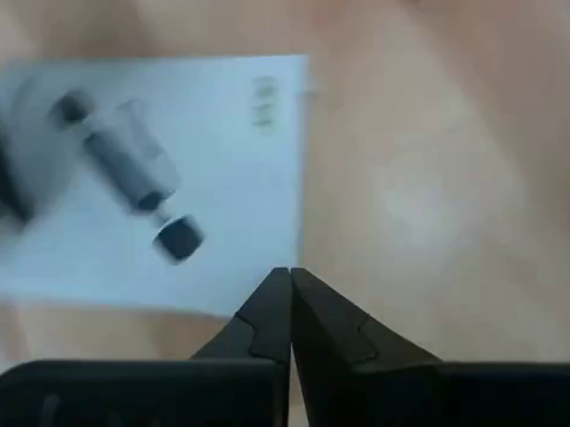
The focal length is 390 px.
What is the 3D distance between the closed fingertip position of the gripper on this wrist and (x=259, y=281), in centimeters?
2.1

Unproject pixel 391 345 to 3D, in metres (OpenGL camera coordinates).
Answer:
(0.017, -0.022, -0.065)

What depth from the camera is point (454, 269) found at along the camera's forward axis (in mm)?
125

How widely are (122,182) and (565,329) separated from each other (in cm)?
15.1

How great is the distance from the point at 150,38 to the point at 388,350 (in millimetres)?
146

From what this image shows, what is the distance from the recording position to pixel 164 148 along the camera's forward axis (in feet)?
0.459

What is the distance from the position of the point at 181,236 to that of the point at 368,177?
0.068 m

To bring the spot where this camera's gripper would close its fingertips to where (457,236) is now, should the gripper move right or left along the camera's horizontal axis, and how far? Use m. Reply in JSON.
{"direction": "right", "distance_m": 0.053}

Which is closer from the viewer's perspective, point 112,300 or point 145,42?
point 112,300

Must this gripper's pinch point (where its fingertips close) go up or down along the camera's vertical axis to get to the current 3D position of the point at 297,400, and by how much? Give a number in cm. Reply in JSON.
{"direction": "down", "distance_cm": 3.9}

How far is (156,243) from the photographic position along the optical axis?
0.133m

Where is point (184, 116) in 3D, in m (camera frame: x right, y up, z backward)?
(-0.038, 0.036, -0.142)

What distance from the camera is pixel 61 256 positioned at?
5.28 inches

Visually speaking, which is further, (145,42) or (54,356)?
(145,42)

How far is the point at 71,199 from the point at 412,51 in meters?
0.136

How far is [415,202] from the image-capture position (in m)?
0.130

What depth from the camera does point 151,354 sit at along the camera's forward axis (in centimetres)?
12.6

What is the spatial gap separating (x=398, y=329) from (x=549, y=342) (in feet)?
0.141

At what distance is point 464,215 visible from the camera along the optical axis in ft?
0.422

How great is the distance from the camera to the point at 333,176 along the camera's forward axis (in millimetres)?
134

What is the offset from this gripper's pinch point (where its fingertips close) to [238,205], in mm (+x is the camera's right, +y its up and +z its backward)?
(-18, 22, -24)

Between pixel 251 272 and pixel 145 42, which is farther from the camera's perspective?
pixel 145 42

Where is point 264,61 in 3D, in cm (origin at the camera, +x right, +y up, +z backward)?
(-0.8, 5.7, -14.4)

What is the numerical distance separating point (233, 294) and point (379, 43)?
0.104m

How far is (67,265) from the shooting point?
5.25 inches
